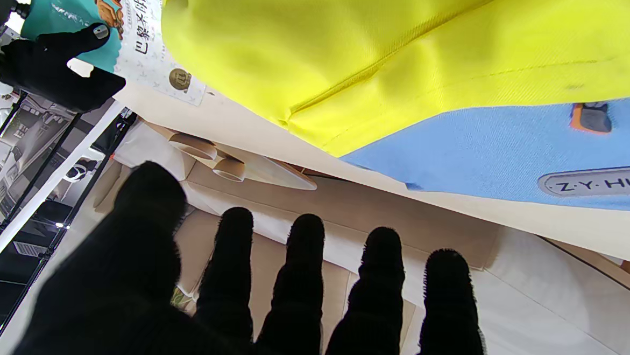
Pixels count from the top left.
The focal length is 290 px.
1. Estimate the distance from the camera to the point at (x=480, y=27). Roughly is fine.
Roughly 13 cm.
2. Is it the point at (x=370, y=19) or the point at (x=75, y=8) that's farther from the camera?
The point at (x=75, y=8) is deeper.
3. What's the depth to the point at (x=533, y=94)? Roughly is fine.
About 14 cm from the camera.
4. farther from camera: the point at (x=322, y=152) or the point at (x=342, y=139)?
The point at (x=322, y=152).
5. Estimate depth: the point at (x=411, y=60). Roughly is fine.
Looks like 16 cm.
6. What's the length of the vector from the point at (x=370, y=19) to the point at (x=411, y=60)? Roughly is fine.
Best guess: 3 cm.
